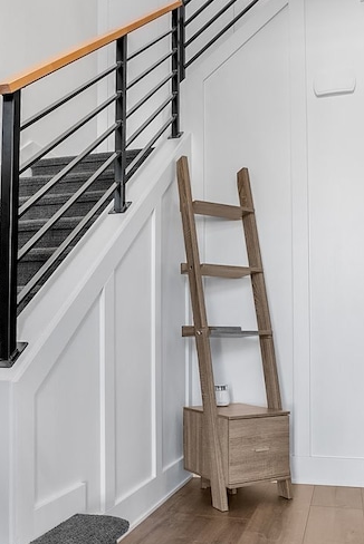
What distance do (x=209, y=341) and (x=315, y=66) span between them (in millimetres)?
1423

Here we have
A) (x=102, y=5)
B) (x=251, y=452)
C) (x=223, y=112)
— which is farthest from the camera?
(x=102, y=5)

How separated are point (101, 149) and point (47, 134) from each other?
531 millimetres

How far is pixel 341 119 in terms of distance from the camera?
3307mm

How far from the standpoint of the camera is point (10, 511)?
1.87 metres

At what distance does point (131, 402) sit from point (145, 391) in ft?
0.55

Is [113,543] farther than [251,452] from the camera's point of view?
No

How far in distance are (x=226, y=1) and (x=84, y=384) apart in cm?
293

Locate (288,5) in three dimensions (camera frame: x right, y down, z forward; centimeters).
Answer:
(53, -134, 343)

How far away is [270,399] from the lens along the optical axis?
3.19 meters

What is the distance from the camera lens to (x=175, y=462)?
3198 millimetres

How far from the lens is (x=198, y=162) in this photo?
3.57m

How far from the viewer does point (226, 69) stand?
3.53 m

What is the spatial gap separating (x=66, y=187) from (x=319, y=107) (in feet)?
4.21

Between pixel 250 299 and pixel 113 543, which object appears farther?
pixel 250 299

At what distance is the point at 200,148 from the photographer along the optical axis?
11.7 feet

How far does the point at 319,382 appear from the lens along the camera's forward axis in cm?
330

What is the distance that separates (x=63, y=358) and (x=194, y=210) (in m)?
1.19

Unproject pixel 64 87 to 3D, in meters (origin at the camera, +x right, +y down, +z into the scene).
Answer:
(-0.73, -1.15, 4.35)

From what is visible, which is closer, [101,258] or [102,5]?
[101,258]

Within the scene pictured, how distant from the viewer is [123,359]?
266 centimetres

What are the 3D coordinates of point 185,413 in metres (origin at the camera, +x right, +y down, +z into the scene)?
(0.02, 0.62, 3.21)

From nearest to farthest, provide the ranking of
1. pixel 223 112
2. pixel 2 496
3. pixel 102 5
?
pixel 2 496, pixel 223 112, pixel 102 5
